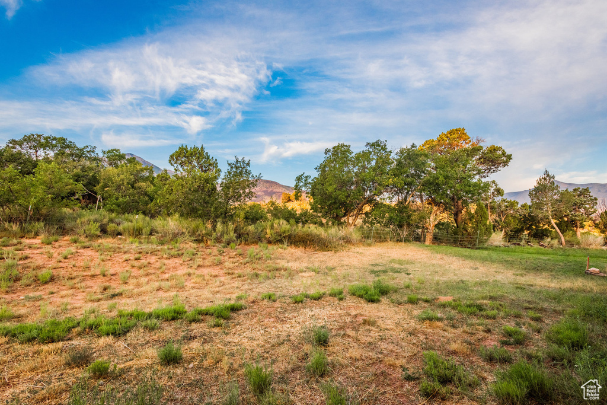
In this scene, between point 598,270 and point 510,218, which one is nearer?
point 598,270

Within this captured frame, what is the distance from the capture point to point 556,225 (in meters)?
20.5

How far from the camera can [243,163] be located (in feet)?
51.5

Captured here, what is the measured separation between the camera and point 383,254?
13648 millimetres

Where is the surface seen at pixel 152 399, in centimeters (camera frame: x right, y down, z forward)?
(-139, 182, 247)

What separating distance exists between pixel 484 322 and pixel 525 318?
2.73ft

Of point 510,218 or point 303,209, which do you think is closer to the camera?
point 303,209

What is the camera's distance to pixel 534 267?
970 cm

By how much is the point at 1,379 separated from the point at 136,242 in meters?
9.82

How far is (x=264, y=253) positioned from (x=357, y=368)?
343 inches

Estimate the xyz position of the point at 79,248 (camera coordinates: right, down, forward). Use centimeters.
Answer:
(-840, 171, 1006)

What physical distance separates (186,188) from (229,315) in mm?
11044

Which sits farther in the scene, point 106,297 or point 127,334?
point 106,297

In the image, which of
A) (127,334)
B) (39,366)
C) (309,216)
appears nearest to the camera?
(39,366)

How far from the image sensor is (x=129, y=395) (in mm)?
2568

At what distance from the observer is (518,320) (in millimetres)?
4496

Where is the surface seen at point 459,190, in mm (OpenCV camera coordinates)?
(11088, -884, 19031)

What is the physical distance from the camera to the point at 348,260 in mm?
11539

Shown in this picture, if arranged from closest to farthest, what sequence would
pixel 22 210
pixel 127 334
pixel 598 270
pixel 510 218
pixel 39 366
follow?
pixel 39 366
pixel 127 334
pixel 598 270
pixel 22 210
pixel 510 218

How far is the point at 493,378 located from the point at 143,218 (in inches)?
667

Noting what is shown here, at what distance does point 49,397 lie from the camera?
2.48m

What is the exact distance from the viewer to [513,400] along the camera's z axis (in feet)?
7.93

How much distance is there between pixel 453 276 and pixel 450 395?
6694 mm
